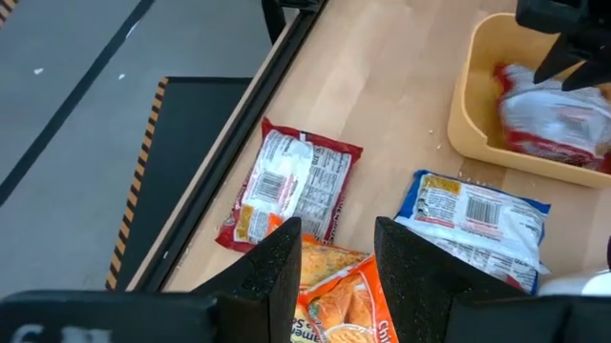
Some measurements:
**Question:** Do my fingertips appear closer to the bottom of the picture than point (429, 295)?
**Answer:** No.

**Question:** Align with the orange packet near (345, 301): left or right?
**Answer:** Right.

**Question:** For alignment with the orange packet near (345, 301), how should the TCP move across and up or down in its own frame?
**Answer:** 0.019 m right and 0.126 m down.

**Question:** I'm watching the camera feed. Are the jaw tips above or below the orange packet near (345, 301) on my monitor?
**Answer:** Above.

